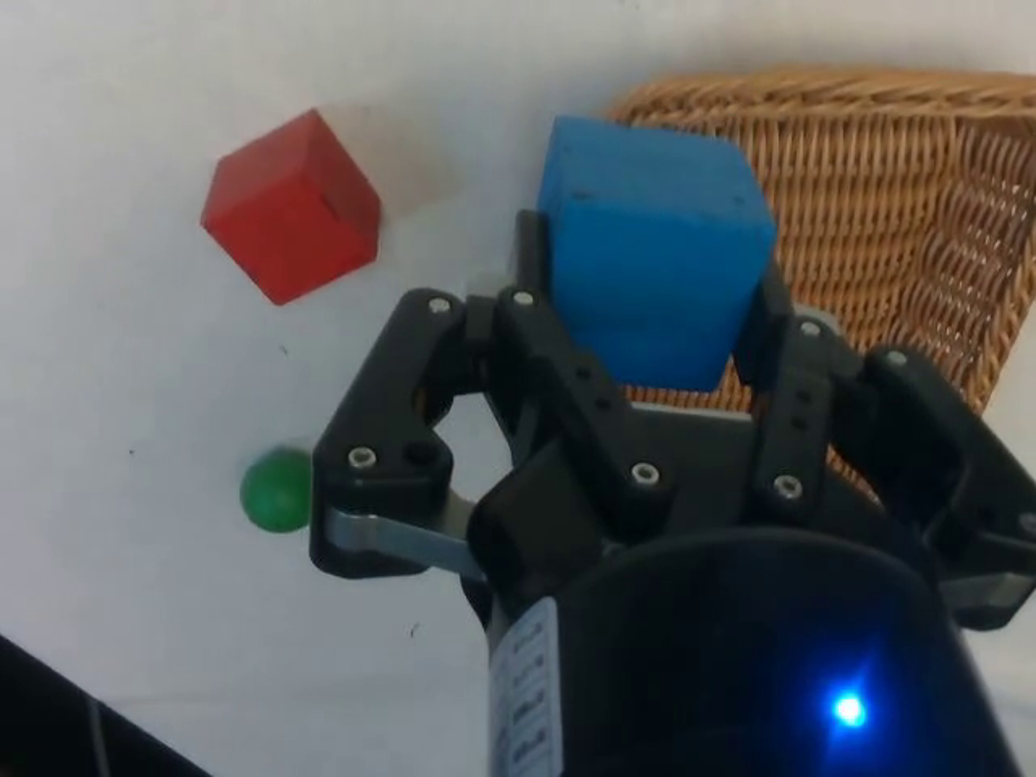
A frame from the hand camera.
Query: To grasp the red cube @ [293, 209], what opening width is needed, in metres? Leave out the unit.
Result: 0.067
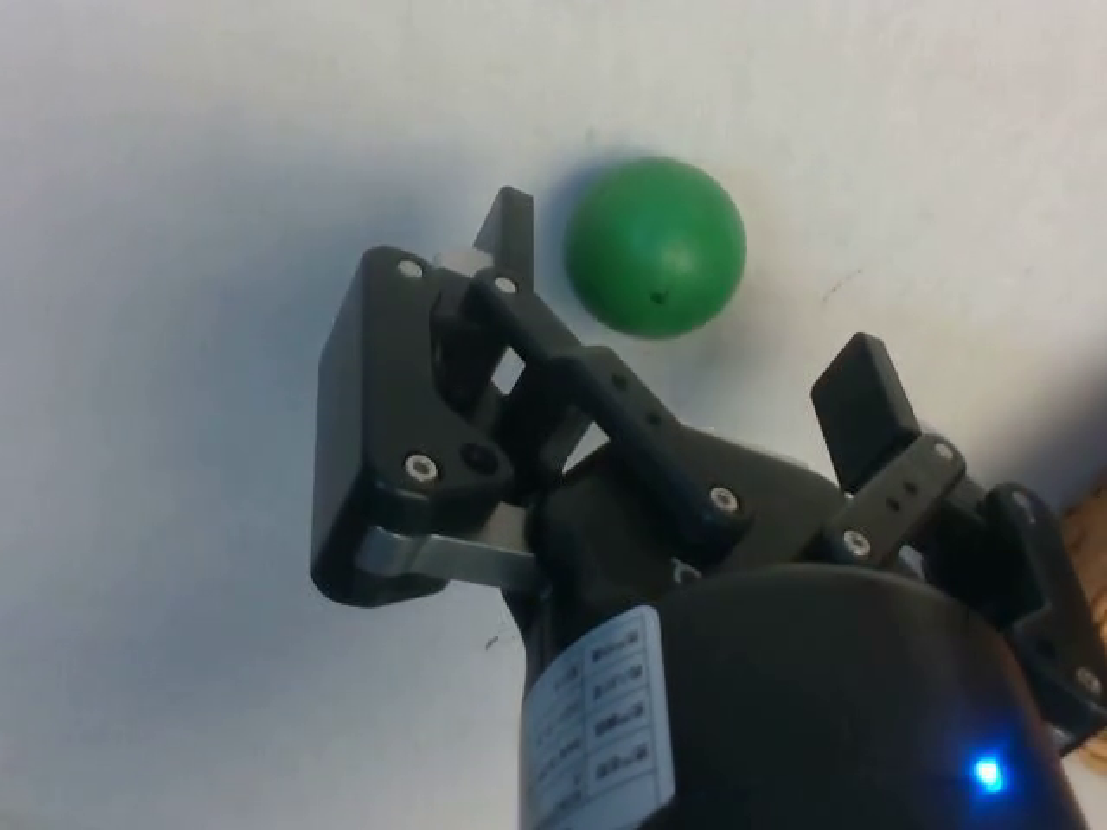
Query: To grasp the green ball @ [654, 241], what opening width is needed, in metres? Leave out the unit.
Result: 0.042
